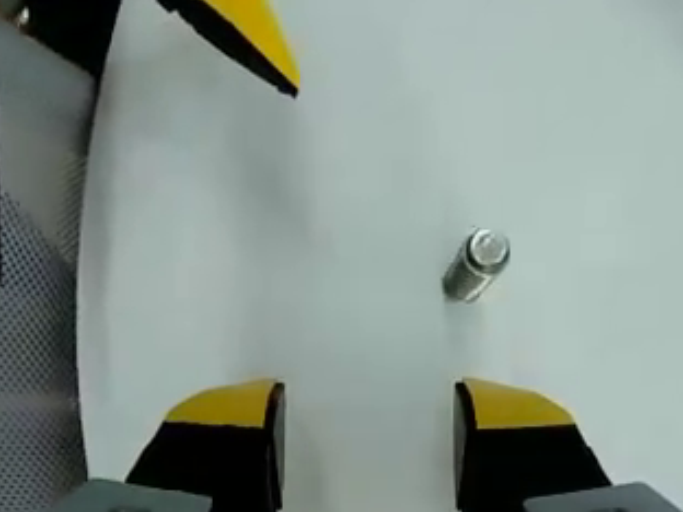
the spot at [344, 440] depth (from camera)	17.6 cm
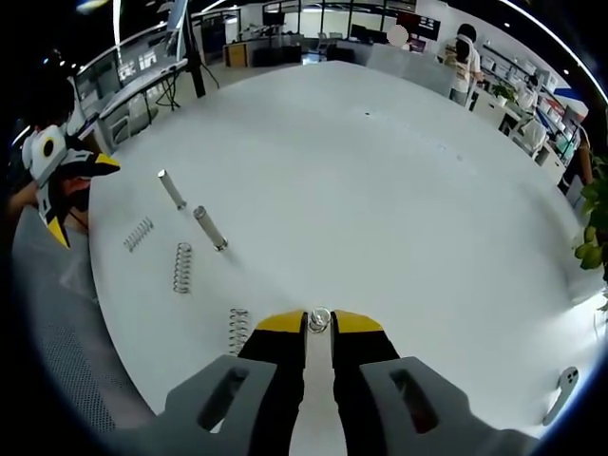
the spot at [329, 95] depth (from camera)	44.7 cm
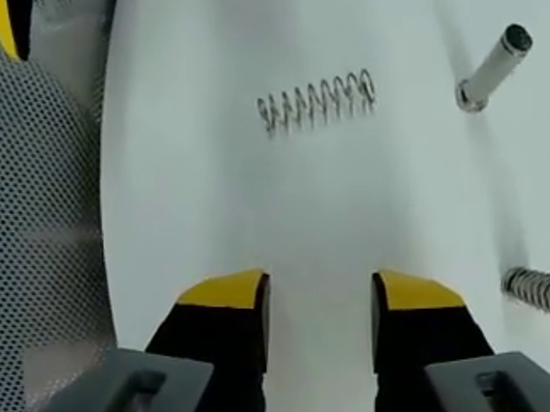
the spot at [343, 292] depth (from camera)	15.1 cm
